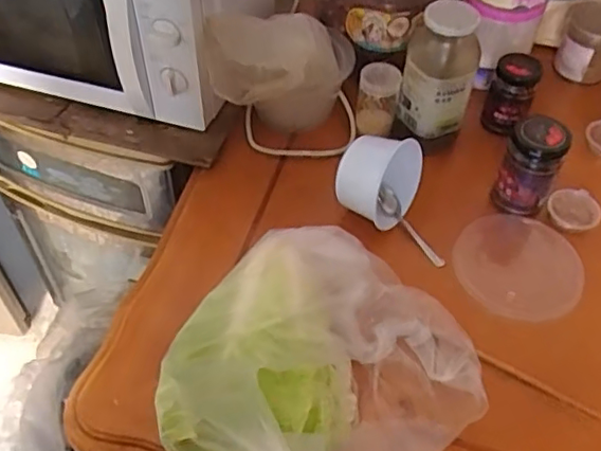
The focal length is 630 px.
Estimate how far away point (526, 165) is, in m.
0.722
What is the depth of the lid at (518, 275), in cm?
73.8
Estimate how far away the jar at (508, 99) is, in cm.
84.8
